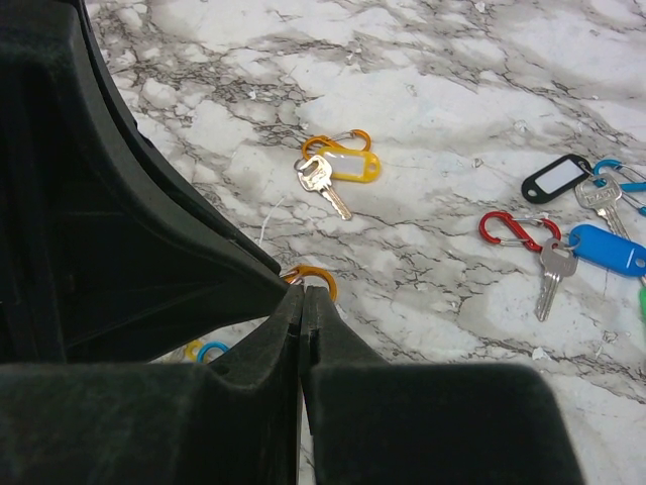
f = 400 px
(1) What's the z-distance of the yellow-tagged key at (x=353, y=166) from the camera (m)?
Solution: 0.285 meters.
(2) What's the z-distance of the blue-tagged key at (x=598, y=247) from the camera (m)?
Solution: 0.246 meters.
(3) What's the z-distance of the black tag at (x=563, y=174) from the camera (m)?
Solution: 0.268 meters.
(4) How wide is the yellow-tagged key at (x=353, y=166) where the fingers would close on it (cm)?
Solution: About 2.3 centimeters across.
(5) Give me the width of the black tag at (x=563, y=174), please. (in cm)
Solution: 2.1 centimeters wide.
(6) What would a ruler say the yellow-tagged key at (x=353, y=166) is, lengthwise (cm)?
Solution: Approximately 3.8 centimeters.
